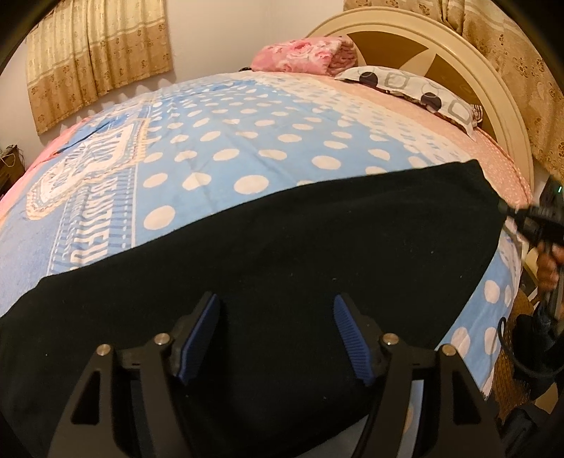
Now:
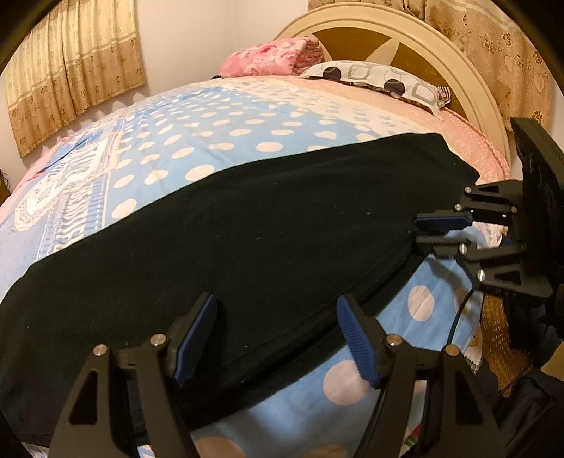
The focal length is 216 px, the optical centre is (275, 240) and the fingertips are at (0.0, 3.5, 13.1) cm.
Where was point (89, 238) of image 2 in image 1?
[120, 257]
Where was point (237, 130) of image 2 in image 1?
[285, 135]
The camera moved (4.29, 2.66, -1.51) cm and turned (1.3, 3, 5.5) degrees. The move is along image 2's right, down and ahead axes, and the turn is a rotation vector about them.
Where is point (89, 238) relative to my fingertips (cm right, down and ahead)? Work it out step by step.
Same point in image 1: (120, 257)
Lens distortion: too large to triangulate
Depth ~ 12.9 cm
Right of the camera ~ -15.3 cm
Down from the camera ~ -0.2 cm
Offset = (right, down, depth) - fingertips = (-15.3, -0.2, 12.9) - (0.0, 3.5, 13.1) = (-15.3, -3.7, -0.2) cm
Would the fingertips close on that exact spot? no
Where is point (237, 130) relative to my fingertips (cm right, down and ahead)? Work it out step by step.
Same point in image 1: (285, 135)
Lens distortion: too large to triangulate
Depth ~ 28.6 cm
Right of the camera ~ -5.6 cm
Down from the camera ~ -16.4 cm
Offset = (right, down, depth) - fingertips = (-5.6, -16.4, 28.6) - (0.0, 3.5, 13.1) = (-5.6, -19.9, 15.5) cm
Would the fingertips close on that exact spot? no
